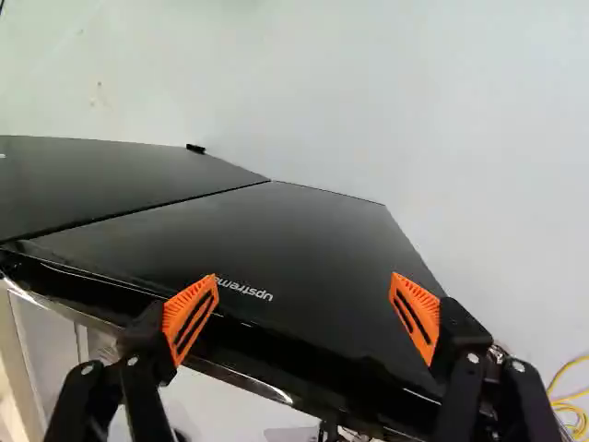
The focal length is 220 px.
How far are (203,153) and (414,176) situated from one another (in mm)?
877

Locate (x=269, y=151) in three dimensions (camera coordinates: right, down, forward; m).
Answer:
(-0.101, -0.283, 0.921)

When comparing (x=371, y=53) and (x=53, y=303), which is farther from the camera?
(x=371, y=53)

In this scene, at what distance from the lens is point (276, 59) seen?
32.69 inches

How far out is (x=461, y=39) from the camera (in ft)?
2.217

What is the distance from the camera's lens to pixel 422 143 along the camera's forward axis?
770 mm

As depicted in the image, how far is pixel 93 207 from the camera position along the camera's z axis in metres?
0.314

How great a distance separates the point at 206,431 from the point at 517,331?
2.014 metres

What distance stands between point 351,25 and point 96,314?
3.243 ft

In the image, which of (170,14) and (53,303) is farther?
(170,14)

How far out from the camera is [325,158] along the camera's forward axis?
867 millimetres

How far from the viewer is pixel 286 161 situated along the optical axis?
911mm

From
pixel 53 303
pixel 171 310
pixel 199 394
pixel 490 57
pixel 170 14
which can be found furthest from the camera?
pixel 199 394

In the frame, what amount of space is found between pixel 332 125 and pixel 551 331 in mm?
1190

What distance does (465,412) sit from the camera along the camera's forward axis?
7.6 centimetres

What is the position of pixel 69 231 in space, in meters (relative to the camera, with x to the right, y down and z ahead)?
(-0.252, 0.012, 0.250)

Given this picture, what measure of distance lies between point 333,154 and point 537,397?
2.778 feet

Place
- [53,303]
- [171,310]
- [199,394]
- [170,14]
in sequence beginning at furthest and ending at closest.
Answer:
[199,394]
[170,14]
[53,303]
[171,310]

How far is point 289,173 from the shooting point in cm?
91.9

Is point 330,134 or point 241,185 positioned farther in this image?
point 330,134

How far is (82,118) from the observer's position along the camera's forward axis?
44.60 inches

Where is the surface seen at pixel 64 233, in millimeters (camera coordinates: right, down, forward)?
(-250, 14, 243)

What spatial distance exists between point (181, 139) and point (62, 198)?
802mm
